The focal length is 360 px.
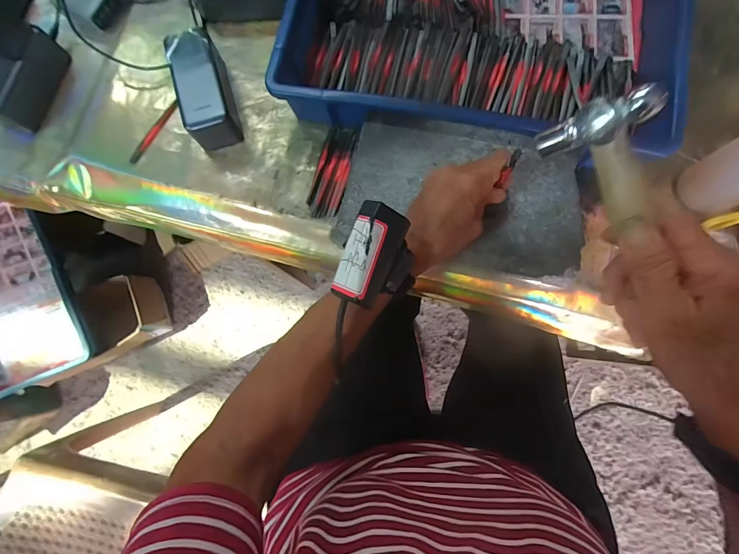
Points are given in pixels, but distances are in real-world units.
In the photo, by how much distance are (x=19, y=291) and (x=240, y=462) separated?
2.914 ft

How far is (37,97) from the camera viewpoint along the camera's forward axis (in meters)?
0.47

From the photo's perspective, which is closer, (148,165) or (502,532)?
(502,532)

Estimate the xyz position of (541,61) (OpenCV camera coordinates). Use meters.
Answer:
(0.191, -0.239, 0.397)

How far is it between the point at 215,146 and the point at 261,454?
1.173 feet

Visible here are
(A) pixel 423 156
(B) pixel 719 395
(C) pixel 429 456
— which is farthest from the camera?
(A) pixel 423 156

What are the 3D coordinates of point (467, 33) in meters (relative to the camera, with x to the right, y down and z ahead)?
(0.109, -0.272, 0.398)

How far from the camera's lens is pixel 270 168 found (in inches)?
17.34

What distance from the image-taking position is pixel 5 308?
78.2 cm

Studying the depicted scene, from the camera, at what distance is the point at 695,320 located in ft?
0.60

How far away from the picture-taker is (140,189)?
1.483 feet

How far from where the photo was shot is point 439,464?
0.32m

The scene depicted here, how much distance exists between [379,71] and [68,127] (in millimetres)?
422

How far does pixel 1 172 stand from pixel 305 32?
1.464 feet

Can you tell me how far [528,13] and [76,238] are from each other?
3.148ft

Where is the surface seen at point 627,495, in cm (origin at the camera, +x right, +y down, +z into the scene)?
(59.5, 50.5, 82.5)

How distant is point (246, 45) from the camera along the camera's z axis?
0.47 m

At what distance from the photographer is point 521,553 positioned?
220 mm

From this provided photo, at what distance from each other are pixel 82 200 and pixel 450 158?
472 millimetres

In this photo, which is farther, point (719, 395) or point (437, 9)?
point (437, 9)

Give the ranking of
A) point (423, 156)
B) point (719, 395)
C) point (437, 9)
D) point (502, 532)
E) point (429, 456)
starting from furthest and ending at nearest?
point (437, 9) > point (423, 156) > point (429, 456) > point (502, 532) > point (719, 395)

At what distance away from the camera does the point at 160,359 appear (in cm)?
93.3

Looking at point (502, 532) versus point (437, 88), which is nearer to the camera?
point (502, 532)
